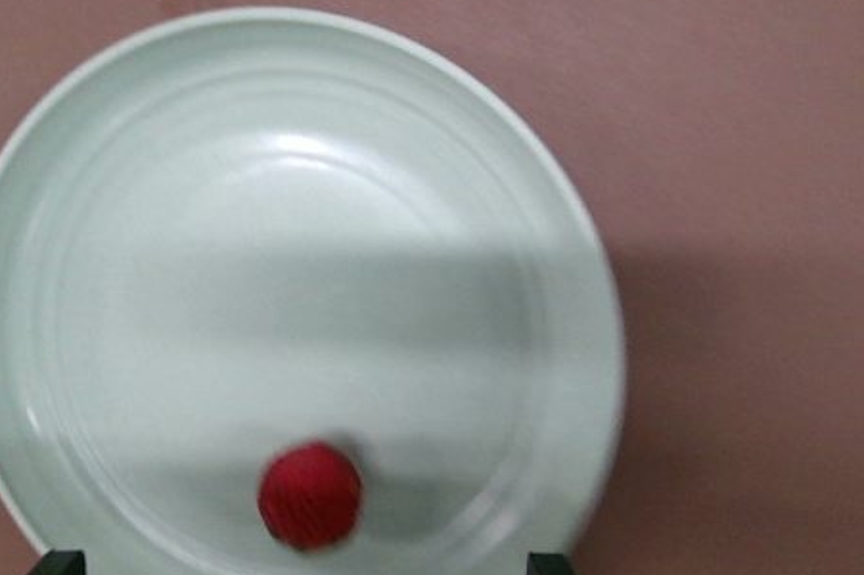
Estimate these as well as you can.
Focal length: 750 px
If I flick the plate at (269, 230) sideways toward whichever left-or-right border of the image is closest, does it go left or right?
Left

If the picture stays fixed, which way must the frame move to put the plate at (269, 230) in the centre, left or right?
Left

